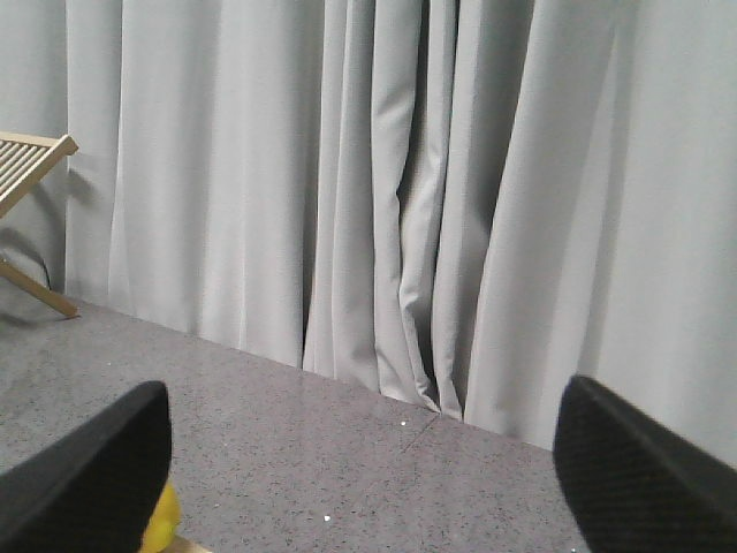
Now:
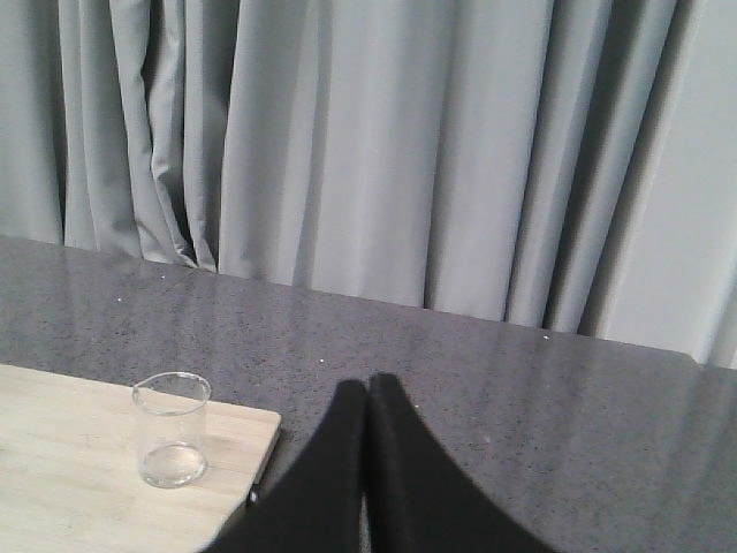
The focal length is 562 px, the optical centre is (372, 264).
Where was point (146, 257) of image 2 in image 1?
[384, 391]
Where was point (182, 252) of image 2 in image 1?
[424, 393]
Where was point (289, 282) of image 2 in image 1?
[552, 446]
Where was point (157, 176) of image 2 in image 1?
[404, 305]
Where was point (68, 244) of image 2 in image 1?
[306, 369]
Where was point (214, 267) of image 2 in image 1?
[460, 415]
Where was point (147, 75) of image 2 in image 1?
[403, 195]
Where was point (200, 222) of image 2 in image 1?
[448, 361]
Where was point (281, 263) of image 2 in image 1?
[544, 418]
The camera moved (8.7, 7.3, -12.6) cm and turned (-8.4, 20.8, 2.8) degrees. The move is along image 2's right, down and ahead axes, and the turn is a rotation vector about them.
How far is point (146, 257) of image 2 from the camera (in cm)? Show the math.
Match in image 1: (384, 391)
Lens distortion: small
Without the rotation = (384, 391) rotated by (8.4, -20.8, -2.8) degrees = (179, 315)
Disparity in y = 315 - 257 = 58 px
Pixels from centre = 315 - 264 = 51 px
Depth = (focal length * move down - pixels from centre * move ahead) / disparity = (562 * 7.3 - 51 * (-12.6)) / 58 = (4102.6 - (-642.6)) / 58 = 4745.2 / 58 = 81.8 cm
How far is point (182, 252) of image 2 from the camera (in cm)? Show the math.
Match in image 1: (424, 393)
Lens distortion: small
Without the rotation = (424, 393) rotated by (8.4, -20.8, -2.8) degrees = (221, 313)
Disparity in y = 313 - 252 = 61 px
Pixels from centre = 313 - 264 = 49 px
Depth = (focal length * move down - pixels from centre * move ahead) / disparity = (562 * 7.3 - 49 * (-12.6)) / 61 = (4102.6 - (-617.4)) / 61 = 4720 / 61 = 77.4 cm
